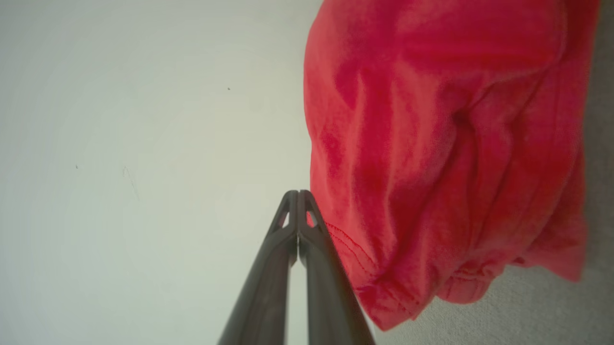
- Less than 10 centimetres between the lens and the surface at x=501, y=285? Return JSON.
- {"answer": false}
